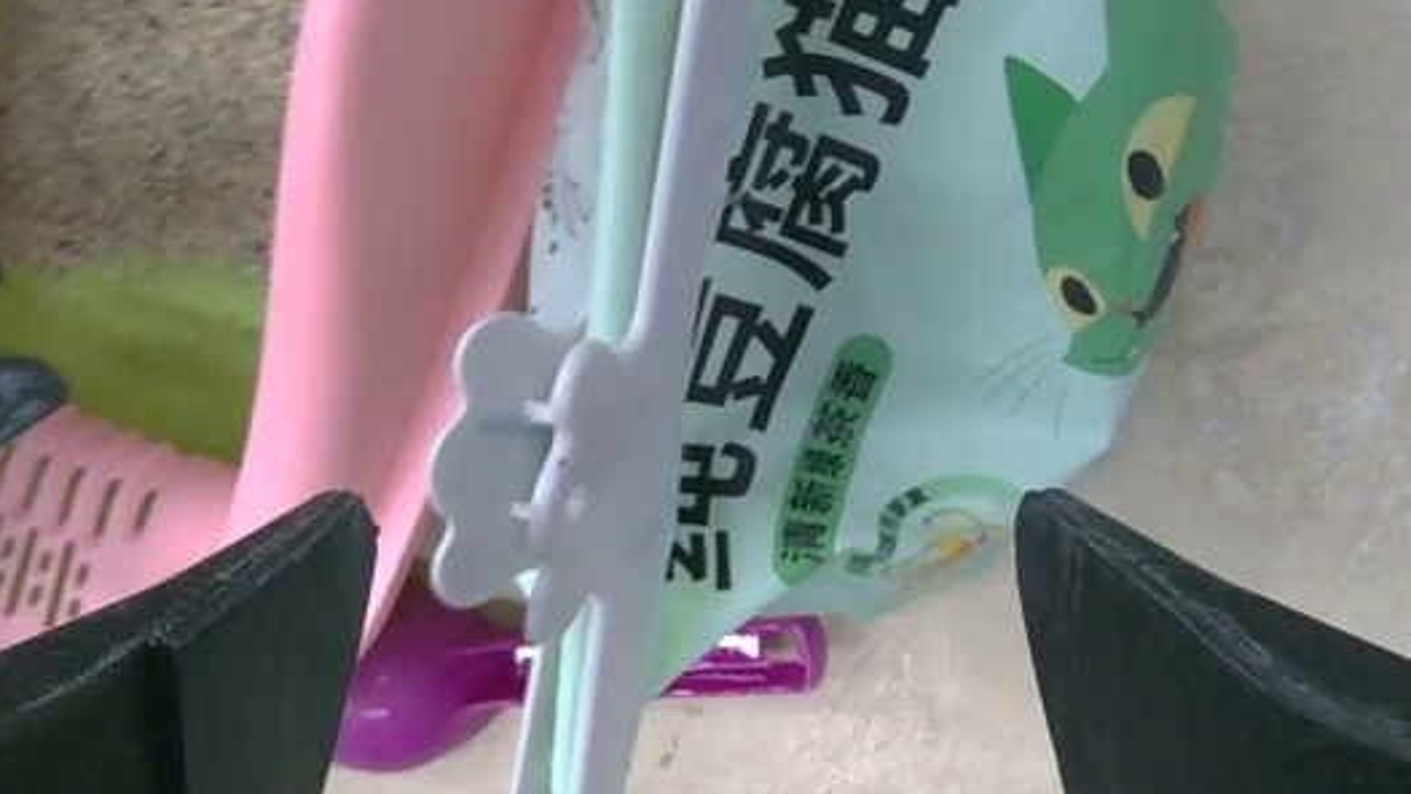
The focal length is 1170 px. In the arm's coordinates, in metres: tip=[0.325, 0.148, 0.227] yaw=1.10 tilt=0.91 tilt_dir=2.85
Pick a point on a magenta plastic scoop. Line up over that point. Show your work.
Magenta plastic scoop: pixel (441, 677)
Spot straight below the gripper: (781, 472)
Gap right in the image ≈ -0.127 m
Gap up in the image ≈ -0.074 m
Image right, in the arm's axes = (cos(yaw), sin(yaw)) = (cos(1.10), sin(1.10)) = (0.454, 0.891)
Image up, in the arm's axes = (-sin(yaw), cos(yaw)) = (-0.891, 0.454)
Move = gap right × image right + gap up × image up = -0.127 × (0.454, 0.891) + (-0.074) × (-0.891, 0.454) = (0.008, -0.147) m
New position = tip + move = (0.325, 0.148) + (0.008, -0.147) = (0.333, 0.001) m
Distance to move = √(0.008² + (-0.147)²) = 0.147 m
Lined up already (within 0.02 m)? 0.147 ≥ 0.02, so no
